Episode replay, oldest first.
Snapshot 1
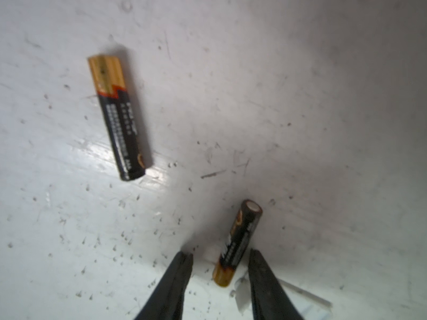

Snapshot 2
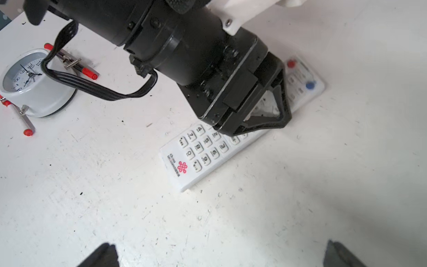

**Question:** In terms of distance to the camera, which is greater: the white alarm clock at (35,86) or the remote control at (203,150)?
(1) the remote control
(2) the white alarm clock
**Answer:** (2)

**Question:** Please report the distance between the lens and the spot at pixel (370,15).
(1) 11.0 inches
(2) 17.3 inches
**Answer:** (1)

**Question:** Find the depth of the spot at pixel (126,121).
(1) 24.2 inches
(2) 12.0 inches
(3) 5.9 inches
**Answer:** (2)

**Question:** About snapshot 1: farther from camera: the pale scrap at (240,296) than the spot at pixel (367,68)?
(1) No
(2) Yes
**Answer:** (2)

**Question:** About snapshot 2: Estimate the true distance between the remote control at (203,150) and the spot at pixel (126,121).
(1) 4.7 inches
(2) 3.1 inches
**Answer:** (1)

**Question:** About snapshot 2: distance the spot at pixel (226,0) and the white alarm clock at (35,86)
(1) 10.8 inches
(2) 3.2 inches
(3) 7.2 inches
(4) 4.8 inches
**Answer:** (1)

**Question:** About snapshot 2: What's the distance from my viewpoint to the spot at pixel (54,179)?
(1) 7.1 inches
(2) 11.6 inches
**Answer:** (2)

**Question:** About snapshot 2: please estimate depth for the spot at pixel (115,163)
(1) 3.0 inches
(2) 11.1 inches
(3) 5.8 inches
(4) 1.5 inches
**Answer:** (2)

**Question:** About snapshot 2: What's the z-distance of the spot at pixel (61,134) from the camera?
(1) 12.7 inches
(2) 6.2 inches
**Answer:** (1)

